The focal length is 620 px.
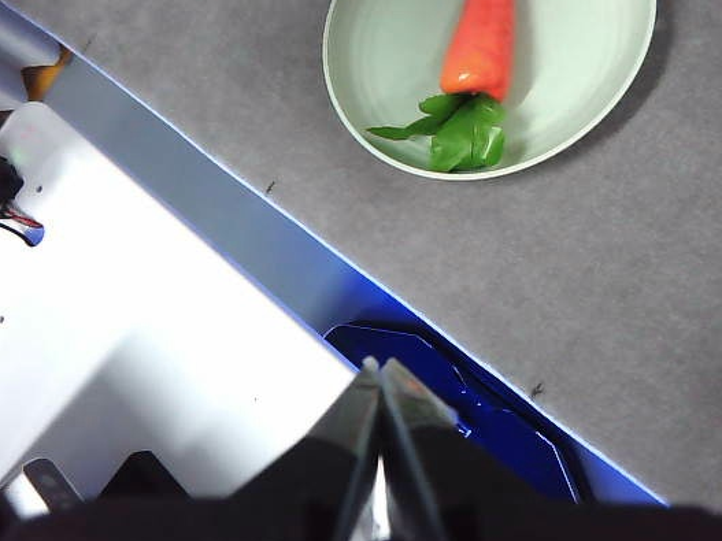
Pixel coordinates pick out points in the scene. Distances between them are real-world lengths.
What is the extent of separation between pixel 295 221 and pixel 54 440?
0.232m

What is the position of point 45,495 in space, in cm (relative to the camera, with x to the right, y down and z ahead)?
(-16.1, 11.5, 32.4)

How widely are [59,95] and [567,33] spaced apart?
1.505 metres

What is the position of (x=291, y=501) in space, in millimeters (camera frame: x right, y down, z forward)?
(-9, 29, 77)

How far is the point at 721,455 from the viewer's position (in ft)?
0.995

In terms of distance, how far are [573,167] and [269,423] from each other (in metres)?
0.241

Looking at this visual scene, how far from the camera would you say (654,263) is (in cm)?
33.0

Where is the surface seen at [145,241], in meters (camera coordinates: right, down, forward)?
(-0.154, -0.021, 0.450)

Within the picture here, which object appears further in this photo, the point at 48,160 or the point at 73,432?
the point at 48,160

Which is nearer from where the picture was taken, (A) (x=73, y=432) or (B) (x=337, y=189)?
(B) (x=337, y=189)

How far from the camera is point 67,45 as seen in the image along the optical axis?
51.7 centimetres

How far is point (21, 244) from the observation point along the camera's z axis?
0.491 m

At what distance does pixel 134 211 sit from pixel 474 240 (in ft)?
0.826

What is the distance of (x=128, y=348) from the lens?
0.438 m

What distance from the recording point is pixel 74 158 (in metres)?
0.490

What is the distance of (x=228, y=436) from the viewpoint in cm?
39.8

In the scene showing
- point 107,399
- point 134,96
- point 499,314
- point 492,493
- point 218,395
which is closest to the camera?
point 492,493

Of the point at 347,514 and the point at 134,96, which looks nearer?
the point at 347,514

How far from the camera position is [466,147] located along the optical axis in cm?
35.4

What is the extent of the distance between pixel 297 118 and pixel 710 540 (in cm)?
40.3

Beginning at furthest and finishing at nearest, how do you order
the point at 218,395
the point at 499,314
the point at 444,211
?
the point at 218,395, the point at 444,211, the point at 499,314

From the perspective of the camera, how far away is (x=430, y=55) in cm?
40.2

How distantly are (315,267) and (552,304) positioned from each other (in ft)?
2.916
